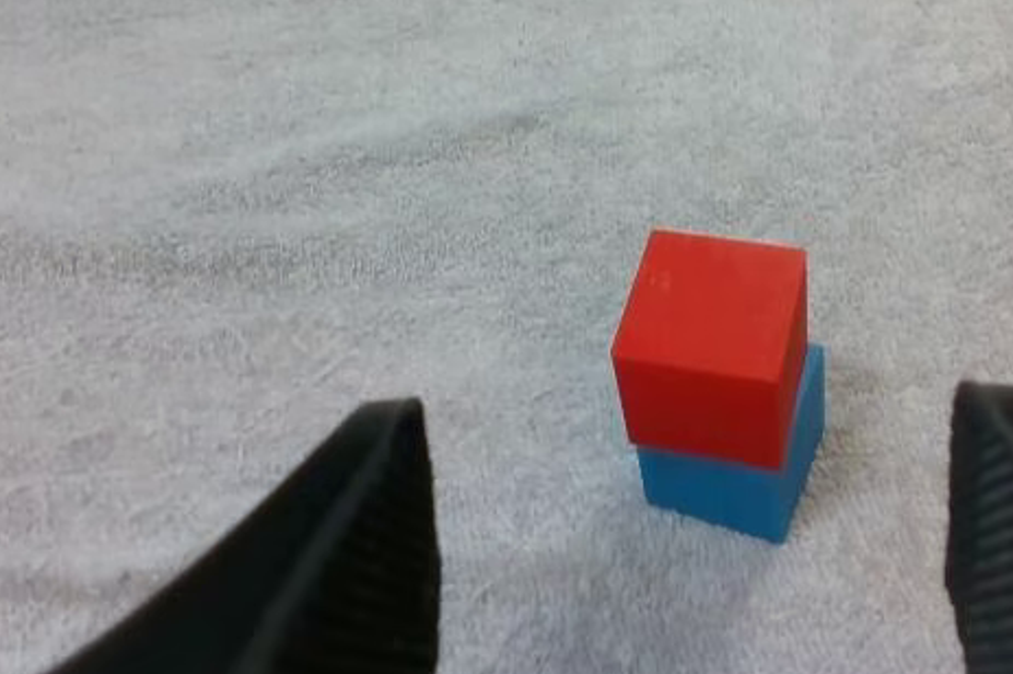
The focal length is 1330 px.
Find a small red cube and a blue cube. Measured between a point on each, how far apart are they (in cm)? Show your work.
Small red cube: pixel (714, 329), depth ≈ 30.9 cm
Blue cube: pixel (751, 500), depth ≈ 34.1 cm
Offset across the image ≈ 4.8 cm
Depth offset = 34.1 - 30.9 = 3.2 cm
Straight-line distance = sqrt(offset across the image^2 + depth offset^2) = sqrt(4.8^2 + 3.2^2) = 5.8 cm
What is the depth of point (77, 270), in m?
0.45
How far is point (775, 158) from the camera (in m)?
0.45
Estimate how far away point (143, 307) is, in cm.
43.9
